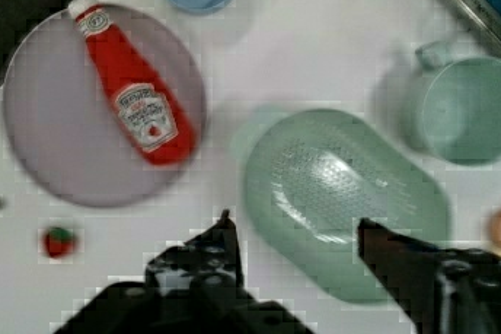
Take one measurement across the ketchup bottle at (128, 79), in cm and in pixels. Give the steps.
True span ≈ 6.2 cm
Edge pixels: (105, 94), (150, 66)
Span in the image = √((150 − 105)² + (94 − 66)²) = 53 px
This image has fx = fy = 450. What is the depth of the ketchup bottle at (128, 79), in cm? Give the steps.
Distance from the camera = focal length × true span ÷ span in the image = 450 × 6.2 ÷ 53 = 52.6 cm
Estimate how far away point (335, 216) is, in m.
0.558
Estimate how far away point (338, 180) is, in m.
0.559
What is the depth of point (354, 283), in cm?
54.9
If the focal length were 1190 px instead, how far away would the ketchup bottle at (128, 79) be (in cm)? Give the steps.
Distance from the camera = focal length × true span ÷ span in the image = 1190 × 6.2 ÷ 53 = 139.2 cm
